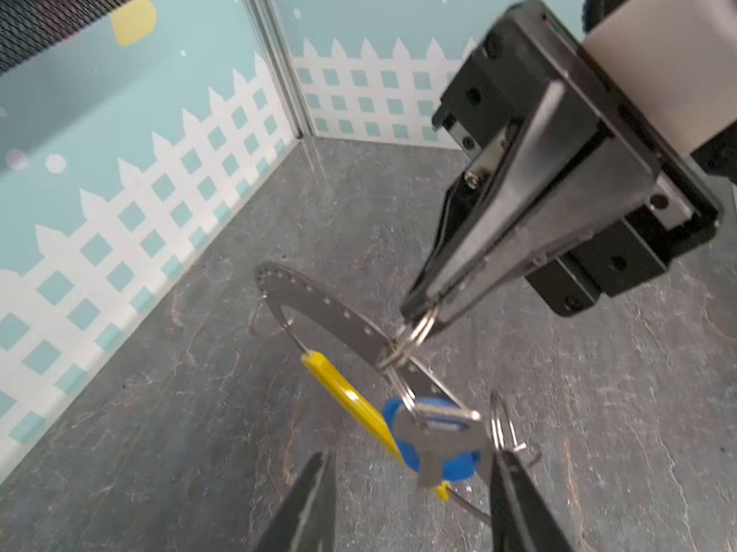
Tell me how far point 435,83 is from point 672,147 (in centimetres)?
61.8

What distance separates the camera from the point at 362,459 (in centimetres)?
43.4

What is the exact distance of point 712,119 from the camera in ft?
0.376

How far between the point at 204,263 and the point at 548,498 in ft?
1.731

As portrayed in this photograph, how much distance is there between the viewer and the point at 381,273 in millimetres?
574

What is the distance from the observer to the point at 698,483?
1.145 feet

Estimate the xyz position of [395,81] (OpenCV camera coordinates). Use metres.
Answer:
(0.048, -0.317, 0.724)

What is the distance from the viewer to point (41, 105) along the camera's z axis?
50.8 centimetres

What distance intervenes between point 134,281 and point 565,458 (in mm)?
586

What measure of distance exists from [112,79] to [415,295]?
2.005 feet

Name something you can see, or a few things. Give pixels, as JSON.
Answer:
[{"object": "keyring", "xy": [318, 304]}]

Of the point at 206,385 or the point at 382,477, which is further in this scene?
the point at 206,385

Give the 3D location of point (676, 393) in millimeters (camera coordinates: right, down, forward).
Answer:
(290, 103, 393)

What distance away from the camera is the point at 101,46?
54.5cm

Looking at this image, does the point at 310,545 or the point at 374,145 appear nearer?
the point at 310,545

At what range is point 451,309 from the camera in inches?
4.44

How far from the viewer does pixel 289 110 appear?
843mm

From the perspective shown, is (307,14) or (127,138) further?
(307,14)
